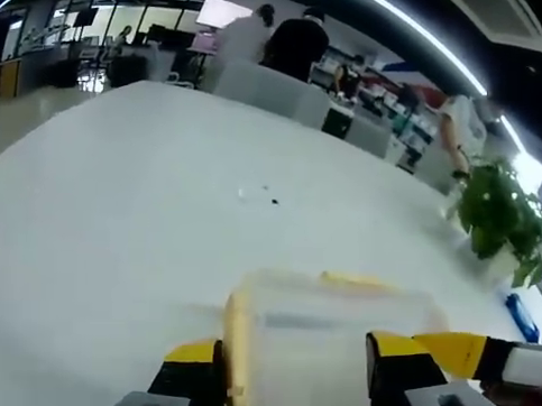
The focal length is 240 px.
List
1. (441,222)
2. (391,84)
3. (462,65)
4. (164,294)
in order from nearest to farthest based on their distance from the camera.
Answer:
(164,294)
(441,222)
(462,65)
(391,84)

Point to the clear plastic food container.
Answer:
(295,380)

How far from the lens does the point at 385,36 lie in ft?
11.835

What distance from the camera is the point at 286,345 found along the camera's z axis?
0.525 feet

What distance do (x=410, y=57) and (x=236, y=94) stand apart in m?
5.122

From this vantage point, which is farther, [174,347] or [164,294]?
[164,294]

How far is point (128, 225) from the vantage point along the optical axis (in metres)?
0.209

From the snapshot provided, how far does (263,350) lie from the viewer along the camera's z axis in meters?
0.151

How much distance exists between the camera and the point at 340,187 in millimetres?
478

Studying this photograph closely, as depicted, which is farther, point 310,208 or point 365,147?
point 365,147

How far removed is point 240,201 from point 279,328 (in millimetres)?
178

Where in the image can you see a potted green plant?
(508, 223)

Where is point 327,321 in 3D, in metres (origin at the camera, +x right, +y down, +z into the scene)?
(0.049, 0.106, 0.191)

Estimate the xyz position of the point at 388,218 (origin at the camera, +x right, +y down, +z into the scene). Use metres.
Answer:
(0.245, 0.028, 0.453)

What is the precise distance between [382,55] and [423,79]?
117.5 cm

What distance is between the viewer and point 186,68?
3158 mm

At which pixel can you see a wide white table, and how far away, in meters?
[132,206], 0.231 meters

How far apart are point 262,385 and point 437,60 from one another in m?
5.434

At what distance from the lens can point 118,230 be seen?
19.9 cm

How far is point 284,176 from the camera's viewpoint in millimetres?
420
